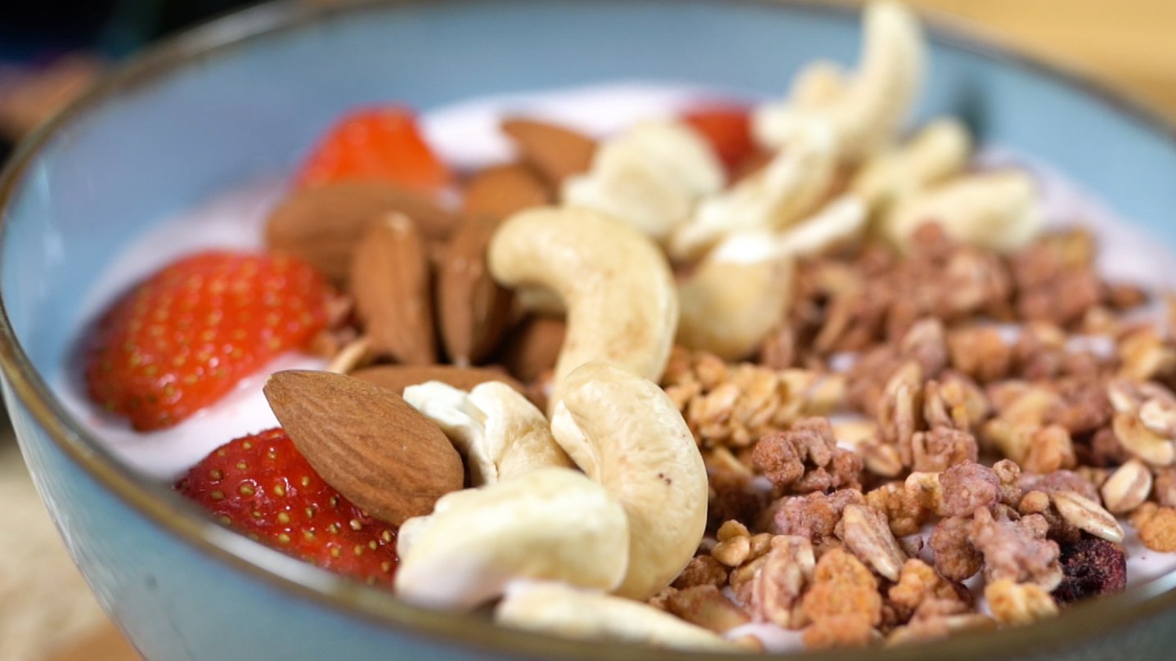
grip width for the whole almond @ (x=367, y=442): 1.1 cm
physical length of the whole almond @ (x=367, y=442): 2.1 cm
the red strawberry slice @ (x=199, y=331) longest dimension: 3.0 cm
